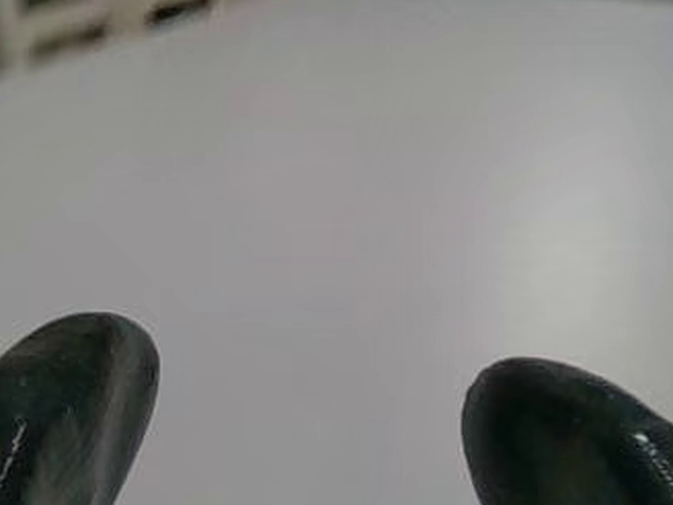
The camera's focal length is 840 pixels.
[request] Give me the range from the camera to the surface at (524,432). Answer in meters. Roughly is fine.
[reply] 0.09 meters.
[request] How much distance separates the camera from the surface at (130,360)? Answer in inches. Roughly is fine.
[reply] 4 inches.
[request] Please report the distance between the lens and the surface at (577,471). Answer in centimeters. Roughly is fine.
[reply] 8 centimeters.
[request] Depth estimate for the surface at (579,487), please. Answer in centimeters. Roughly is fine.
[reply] 8 centimeters.
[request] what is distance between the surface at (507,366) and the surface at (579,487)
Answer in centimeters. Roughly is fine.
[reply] 2 centimeters.
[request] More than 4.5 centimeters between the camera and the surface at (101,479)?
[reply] Yes.
